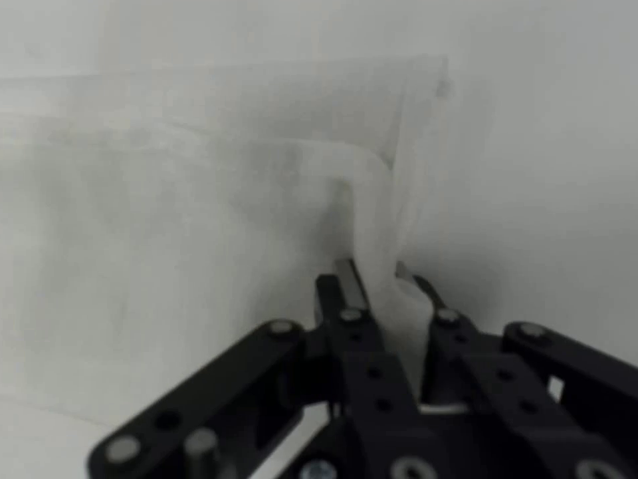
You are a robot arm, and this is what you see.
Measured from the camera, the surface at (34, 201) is 8 inches away.
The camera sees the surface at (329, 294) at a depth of 6 inches.
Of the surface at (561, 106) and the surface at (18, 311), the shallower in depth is the surface at (561, 106).
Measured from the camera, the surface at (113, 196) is 7 inches away.
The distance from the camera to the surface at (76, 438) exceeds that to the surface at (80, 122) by 2 inches.
